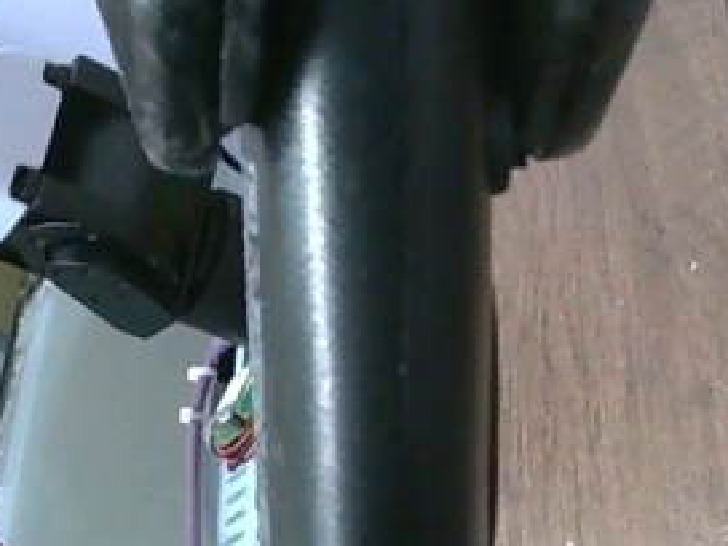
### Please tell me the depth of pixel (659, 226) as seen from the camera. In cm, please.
Its depth is about 33.0 centimeters.

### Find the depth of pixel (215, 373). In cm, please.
About 54.8 centimeters.

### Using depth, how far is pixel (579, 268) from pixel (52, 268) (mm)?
It comes to 198 millimeters.

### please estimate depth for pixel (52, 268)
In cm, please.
It's 40.4 centimeters away.

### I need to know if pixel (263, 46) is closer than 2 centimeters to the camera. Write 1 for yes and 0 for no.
0

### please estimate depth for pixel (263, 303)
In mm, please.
Estimated at 61 millimeters.

